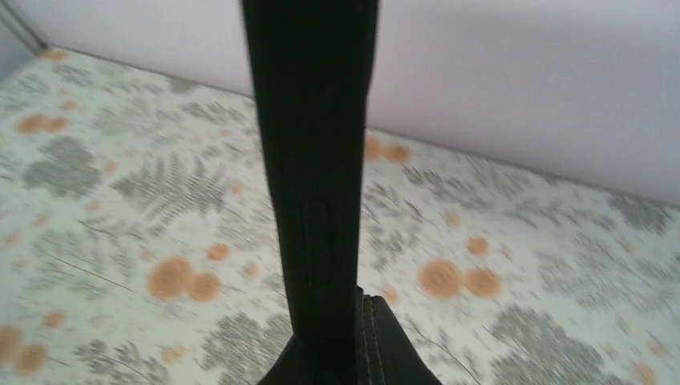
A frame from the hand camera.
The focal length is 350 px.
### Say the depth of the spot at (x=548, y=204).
370 mm

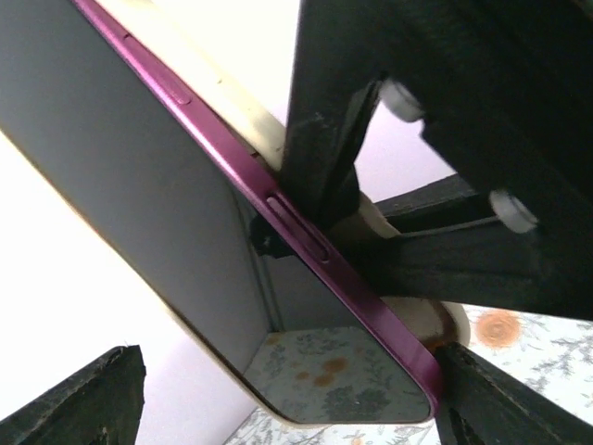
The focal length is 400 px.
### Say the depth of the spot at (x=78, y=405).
66 mm

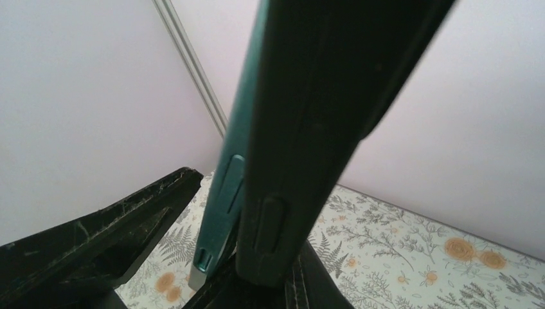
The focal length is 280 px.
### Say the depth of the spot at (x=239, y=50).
574 mm

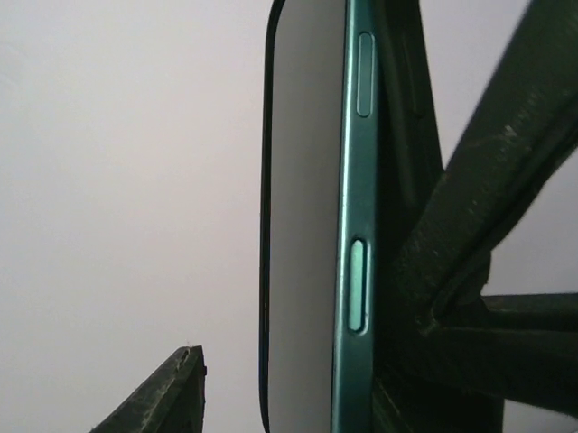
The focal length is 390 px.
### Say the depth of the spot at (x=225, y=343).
413 mm

